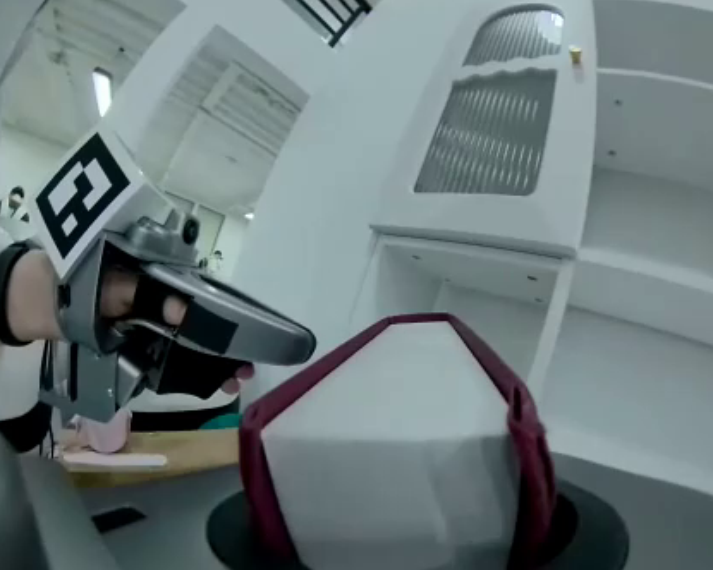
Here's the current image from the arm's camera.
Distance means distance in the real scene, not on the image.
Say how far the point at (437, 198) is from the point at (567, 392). ~409 millimetres
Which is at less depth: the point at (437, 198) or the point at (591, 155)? the point at (591, 155)
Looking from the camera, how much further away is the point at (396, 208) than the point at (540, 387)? ~182 millimetres
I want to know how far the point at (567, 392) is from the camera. ~342 millimetres
